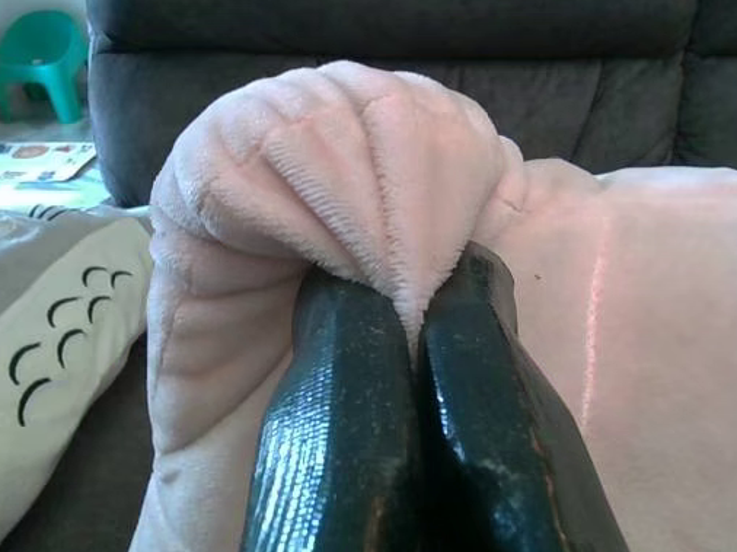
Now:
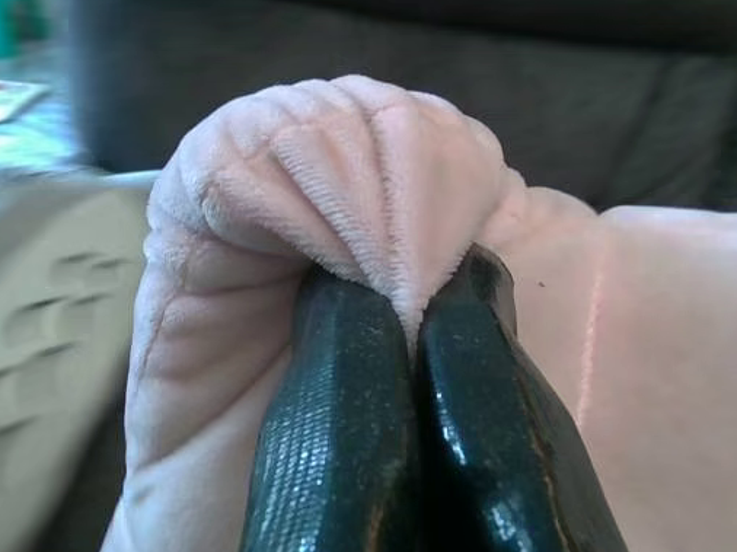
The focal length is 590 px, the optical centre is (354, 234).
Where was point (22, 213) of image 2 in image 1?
[51, 240]
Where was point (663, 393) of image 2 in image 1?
moved
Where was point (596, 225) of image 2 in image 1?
moved
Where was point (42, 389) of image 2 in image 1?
[60, 361]
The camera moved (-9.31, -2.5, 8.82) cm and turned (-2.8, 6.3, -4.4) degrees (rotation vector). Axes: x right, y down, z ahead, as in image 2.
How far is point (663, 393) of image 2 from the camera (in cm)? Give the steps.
Match in image 1: it moved, so can't triangulate
Depth by eye ≈ 10.7 cm
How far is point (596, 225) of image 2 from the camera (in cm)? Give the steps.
Match in image 1: it moved, so can't triangulate
Depth by eye ≈ 12.9 cm
